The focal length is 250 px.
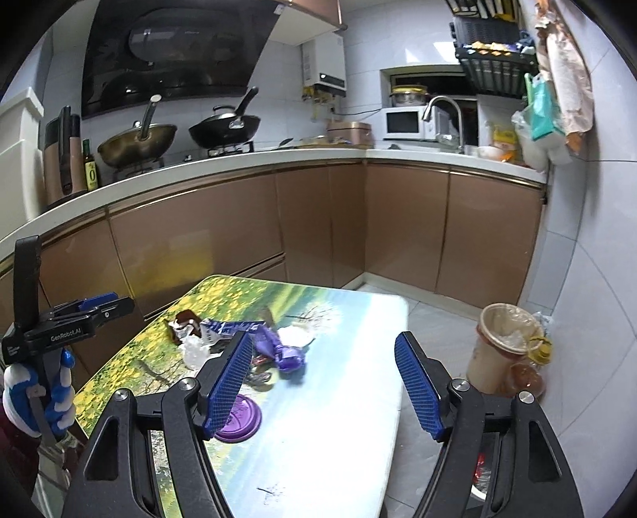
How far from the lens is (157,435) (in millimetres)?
246

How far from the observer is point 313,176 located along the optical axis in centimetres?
94.4

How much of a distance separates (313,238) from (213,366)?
38.43 inches

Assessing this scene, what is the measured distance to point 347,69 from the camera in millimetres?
1462

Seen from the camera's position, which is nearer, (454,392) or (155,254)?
(454,392)

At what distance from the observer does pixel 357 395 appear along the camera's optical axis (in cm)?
33.4

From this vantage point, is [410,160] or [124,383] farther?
[410,160]

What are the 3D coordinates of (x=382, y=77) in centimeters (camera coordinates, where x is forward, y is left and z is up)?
(137.5, -44.2, 144.1)

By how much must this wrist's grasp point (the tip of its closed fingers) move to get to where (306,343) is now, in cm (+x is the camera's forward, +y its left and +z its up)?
(31.4, 3.1, -9.8)

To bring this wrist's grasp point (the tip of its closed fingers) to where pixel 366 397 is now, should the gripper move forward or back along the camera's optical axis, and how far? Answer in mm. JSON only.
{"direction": "forward", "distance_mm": 201}

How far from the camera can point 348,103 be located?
160.0 cm

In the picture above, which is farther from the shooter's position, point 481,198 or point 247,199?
point 481,198

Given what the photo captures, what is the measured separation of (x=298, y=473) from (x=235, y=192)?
2.382 ft

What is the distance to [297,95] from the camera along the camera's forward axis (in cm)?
136.0

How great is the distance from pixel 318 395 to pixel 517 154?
156.5cm

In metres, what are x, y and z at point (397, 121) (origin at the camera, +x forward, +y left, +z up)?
(1.433, -0.527, 1.049)

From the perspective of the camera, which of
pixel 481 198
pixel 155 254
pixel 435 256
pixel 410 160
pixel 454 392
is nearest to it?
pixel 454 392

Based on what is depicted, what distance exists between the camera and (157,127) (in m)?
0.552

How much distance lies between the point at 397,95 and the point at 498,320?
1575 millimetres

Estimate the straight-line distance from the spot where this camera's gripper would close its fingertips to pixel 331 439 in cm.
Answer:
23.3

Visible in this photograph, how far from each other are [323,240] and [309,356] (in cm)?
74.2

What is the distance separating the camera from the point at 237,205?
72.2 centimetres

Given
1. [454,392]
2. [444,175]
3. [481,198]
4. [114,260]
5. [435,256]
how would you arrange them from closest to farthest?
[454,392] → [114,260] → [481,198] → [444,175] → [435,256]

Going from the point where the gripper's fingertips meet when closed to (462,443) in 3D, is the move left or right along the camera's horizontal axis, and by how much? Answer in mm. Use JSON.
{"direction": "right", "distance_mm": 38}

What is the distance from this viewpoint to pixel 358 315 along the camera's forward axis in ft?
1.670

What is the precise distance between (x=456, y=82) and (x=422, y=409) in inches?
82.19

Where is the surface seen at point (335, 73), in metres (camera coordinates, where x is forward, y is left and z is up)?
(1.344, -0.094, 1.425)
